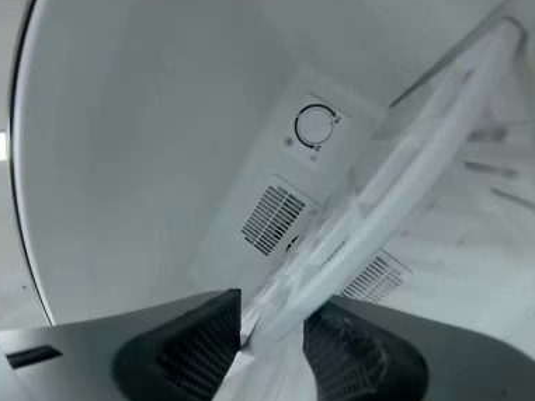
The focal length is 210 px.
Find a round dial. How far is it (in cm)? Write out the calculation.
Location: (313, 126)
Edge pixels: (299, 139), (331, 108)
Size in pixels = √((331 - 299)² + (139 - 108)²) = 45 px
Real size ≈ 4.4 cm
Depth = focal length × real size / size in pixels = 210 × 4.4 / 45 = 20.5 cm
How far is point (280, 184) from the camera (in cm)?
23.1
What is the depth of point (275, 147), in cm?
22.2
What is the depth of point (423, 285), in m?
0.20
